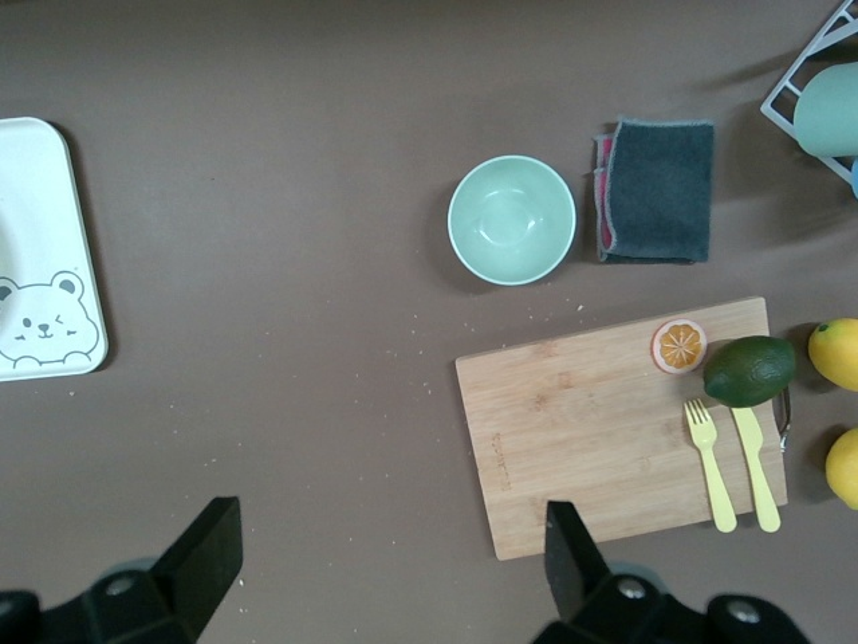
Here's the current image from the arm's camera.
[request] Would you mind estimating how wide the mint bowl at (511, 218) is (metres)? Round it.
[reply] 0.12m.
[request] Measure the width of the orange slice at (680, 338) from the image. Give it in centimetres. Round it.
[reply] 6cm.
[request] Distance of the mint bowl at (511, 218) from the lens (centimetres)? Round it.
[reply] 52cm.
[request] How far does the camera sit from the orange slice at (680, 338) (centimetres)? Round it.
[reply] 54cm.
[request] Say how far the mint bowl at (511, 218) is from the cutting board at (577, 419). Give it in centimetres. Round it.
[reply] 22cm.
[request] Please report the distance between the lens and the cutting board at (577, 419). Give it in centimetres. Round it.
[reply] 55cm.
